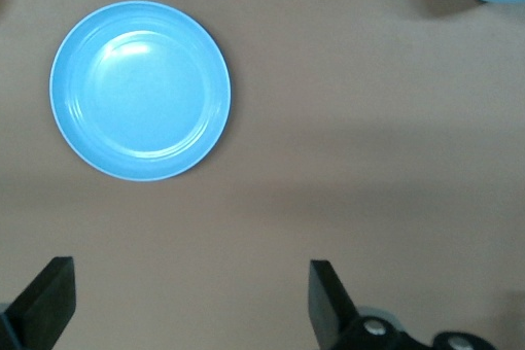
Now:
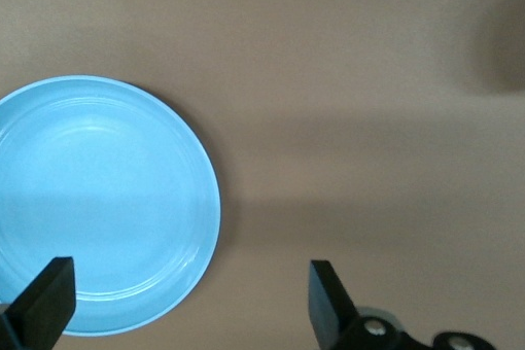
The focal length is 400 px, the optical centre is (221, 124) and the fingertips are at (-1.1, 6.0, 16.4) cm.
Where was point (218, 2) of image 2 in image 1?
out of view
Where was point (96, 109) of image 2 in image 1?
[146, 26]
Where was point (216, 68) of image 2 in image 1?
out of view
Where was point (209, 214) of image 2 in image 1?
[222, 98]
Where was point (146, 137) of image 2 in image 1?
[180, 46]
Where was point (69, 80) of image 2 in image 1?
[128, 4]
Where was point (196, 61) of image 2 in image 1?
out of view
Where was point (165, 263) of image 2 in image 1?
[191, 133]
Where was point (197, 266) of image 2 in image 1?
[212, 133]
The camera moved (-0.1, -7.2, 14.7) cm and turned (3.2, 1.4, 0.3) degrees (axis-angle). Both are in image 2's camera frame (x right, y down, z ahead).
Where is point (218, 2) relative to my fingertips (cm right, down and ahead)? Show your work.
Match in image 1: out of view, so can't triangulate
Depth by eye ≈ 30.1 cm
Right of the camera = (x - centre x) * depth / focal length = (218 - 221) * 30.1 / 400 = -0.2 cm
Down from the camera = (y - centre y) * depth / focal length = (2 - 124) * 30.1 / 400 = -9.2 cm
From the fingertips = (right, down, depth) - fingertips = (-0.2, -9.2, 30.1) - (-1.1, 6.0, 16.4) = (0.9, -15.2, 13.7) cm
Between the fingers? no
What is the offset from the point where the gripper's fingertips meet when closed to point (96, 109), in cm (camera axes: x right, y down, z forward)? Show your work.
Match in image 1: (146, 26)
Lens distortion: small
Corrected for the turn = (146, 26) rotated by (-3.2, -1.4, -0.3) degrees = (136, 49)
Disparity in y = 49 - 109 = -60 px
Pixels from centre = 49 - 124 = -75 px
Depth = (focal length * move down - pixels from centre * move ahead) / disparity = (400 * (-7.2) - (-75) * 14.7) / (-60) = (-2880 - (-1102.5)) / (-60) = -1777.5 / (-60) = 29.6 cm
Right of the camera = (x - centre x) * depth / focal length = (96 - 221) * 29.6 / 400 = -9.2 cm
Down from the camera = (y - centre y) * depth / focal length = (109 - 124) * 29.6 / 400 = -1.1 cm
From the fingertips = (right, down, depth) - fingertips = (-9.2, -1.1, 29.6) - (-1.1, 6.0, 16.4) = (-8.1, -7.1, 13.2) cm
Between the fingers? no
